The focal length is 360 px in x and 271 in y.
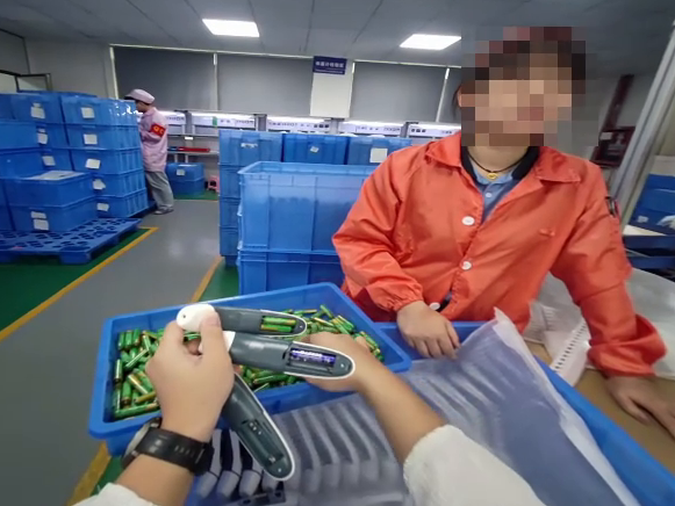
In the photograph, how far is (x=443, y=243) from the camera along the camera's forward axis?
0.685 meters

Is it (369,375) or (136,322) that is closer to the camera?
(369,375)

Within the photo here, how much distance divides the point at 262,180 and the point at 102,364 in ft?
2.062

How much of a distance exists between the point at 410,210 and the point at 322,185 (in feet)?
0.990

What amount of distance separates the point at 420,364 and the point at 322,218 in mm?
509

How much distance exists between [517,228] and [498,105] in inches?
11.36

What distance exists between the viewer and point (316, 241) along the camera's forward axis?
1.021m

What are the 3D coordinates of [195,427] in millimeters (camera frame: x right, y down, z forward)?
(-123, 196, 334)

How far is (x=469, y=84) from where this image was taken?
605 millimetres

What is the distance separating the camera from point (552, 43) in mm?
514

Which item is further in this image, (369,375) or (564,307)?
(564,307)

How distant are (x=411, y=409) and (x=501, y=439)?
0.369 m

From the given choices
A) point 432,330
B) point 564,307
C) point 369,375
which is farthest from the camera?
point 564,307

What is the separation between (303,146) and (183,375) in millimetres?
2056

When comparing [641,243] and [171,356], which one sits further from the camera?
[641,243]

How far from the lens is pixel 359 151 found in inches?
82.98

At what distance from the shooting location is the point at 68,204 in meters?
2.869

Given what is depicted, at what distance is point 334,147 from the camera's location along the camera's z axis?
7.047ft

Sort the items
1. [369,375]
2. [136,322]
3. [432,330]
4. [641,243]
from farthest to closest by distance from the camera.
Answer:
[641,243] > [432,330] > [136,322] > [369,375]

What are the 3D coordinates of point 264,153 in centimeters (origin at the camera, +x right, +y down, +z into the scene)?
(-43.9, -78.9, 206.0)

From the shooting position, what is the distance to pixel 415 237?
741 mm

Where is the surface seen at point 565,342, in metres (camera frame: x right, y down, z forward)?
(0.471, 0.239, 0.821)

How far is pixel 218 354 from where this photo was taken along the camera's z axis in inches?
14.63
